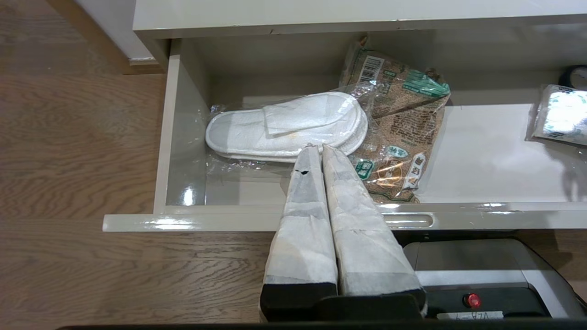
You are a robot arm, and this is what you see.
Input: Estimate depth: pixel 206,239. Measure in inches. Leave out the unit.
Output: 35.0
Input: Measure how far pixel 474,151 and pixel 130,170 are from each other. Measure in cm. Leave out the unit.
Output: 95.4
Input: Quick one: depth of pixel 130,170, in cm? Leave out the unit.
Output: 95.6
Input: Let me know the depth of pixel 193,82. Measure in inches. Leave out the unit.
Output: 18.8
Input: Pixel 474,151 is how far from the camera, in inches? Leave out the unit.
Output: 21.4
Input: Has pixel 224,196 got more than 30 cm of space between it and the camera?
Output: Yep
